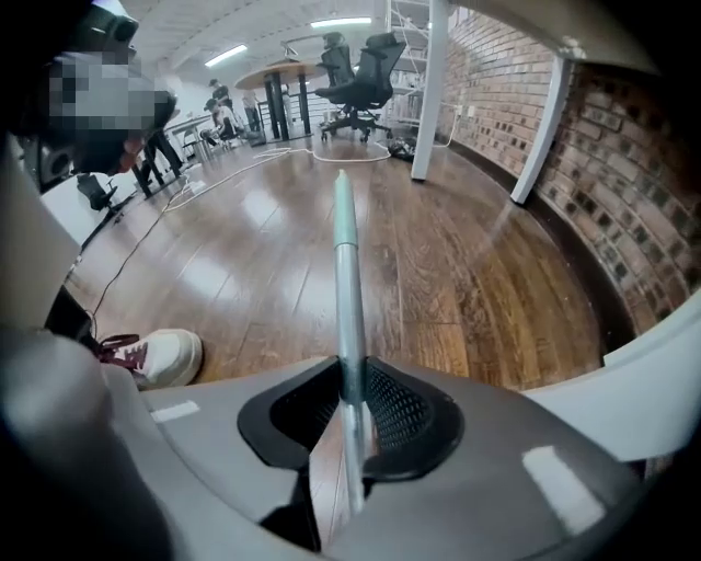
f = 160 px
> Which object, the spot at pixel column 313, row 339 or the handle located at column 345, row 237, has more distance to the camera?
the spot at pixel column 313, row 339
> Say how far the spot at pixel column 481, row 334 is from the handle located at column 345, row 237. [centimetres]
26 centimetres
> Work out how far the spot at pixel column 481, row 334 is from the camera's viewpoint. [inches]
9 inches
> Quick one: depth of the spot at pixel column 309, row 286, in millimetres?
277 millimetres
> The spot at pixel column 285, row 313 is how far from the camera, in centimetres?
25 centimetres
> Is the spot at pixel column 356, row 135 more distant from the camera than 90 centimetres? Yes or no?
yes
